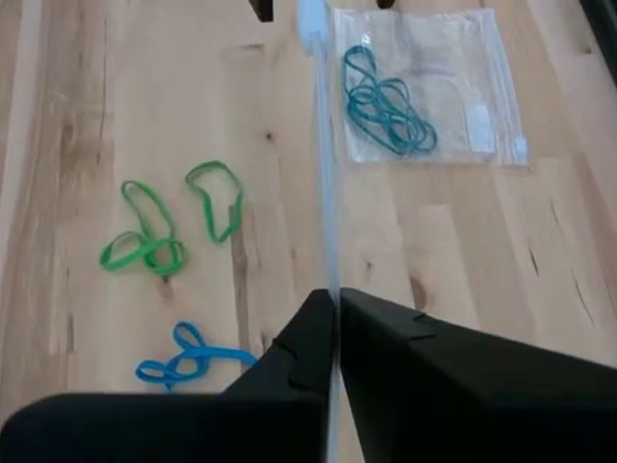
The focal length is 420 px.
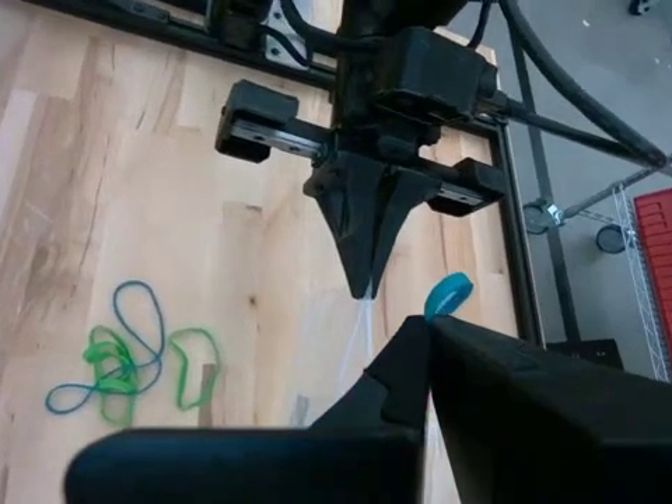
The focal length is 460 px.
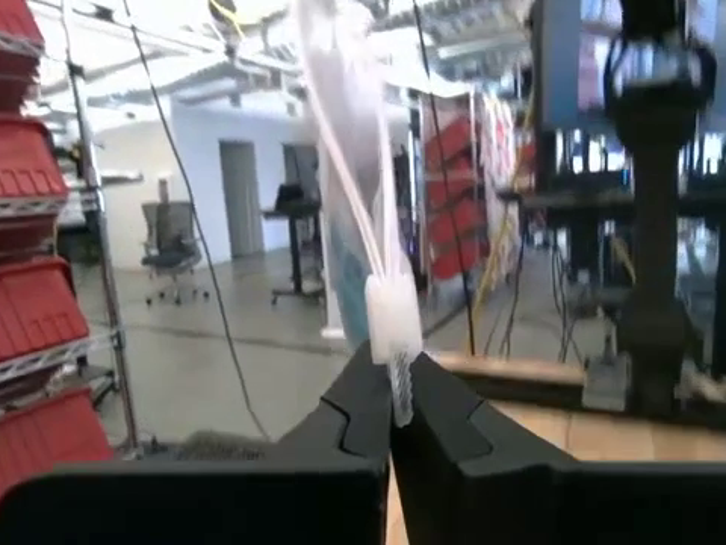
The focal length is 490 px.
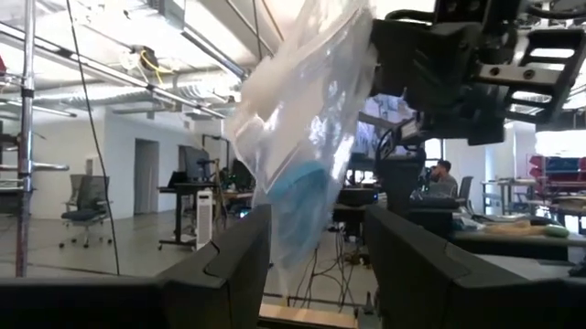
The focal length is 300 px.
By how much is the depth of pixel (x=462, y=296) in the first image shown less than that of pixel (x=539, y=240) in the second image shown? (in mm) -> 1335
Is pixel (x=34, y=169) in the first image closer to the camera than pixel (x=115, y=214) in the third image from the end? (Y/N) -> Y
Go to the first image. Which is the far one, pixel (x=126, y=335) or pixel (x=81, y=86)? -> pixel (x=81, y=86)
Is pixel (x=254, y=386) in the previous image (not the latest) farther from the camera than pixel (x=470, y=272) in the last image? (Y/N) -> Y
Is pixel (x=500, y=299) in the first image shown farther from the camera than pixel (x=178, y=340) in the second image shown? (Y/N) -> N
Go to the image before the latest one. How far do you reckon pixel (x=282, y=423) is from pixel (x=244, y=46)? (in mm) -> 3866
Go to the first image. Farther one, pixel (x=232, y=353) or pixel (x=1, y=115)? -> pixel (x=1, y=115)
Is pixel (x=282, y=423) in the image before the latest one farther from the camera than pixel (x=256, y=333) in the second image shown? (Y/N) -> Y
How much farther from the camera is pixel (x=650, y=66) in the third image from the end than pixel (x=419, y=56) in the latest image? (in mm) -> 2331
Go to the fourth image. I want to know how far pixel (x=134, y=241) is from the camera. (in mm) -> 4305
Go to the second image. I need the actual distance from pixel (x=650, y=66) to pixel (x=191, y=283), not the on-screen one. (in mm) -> 3137
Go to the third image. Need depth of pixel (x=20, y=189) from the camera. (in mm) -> 1005
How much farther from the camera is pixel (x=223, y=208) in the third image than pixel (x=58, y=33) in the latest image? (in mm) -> 1415
